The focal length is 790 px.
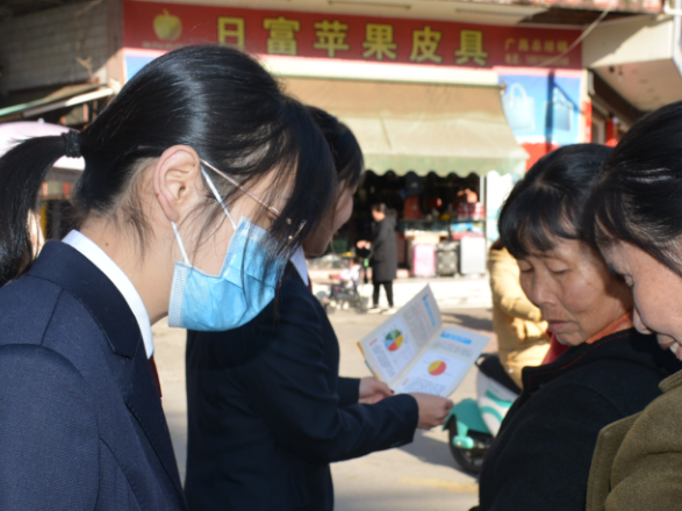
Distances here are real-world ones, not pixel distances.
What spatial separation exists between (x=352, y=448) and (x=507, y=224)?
708mm

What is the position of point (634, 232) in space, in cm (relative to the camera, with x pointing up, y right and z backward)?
(3, 43, -113)

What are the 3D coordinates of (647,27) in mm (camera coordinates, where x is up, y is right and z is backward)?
(3404, 4580, -11702)

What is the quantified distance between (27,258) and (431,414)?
140cm

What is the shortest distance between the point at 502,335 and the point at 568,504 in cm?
336

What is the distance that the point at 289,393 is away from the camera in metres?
1.94

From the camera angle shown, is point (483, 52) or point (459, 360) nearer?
point (459, 360)

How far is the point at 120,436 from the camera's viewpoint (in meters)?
1.02

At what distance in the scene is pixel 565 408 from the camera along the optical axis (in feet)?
4.40

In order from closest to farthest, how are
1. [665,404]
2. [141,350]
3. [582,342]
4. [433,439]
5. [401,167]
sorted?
1. [665,404]
2. [141,350]
3. [582,342]
4. [433,439]
5. [401,167]

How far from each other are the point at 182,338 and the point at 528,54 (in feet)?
22.6

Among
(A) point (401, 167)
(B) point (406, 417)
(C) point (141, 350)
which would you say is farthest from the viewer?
(A) point (401, 167)

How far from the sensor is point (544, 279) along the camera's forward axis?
1.79 metres

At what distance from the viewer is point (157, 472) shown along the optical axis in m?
1.12

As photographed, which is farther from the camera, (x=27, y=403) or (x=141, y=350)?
(x=141, y=350)

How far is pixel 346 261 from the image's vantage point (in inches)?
518

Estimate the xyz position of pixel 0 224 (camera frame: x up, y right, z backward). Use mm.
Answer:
(43, -499, -1232)

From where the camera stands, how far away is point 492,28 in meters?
12.2

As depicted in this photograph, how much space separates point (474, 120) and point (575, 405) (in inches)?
427

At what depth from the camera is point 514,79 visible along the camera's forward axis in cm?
1229

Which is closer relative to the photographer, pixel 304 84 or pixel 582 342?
pixel 582 342

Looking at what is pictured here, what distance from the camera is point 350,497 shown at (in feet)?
14.5

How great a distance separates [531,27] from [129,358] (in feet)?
39.8
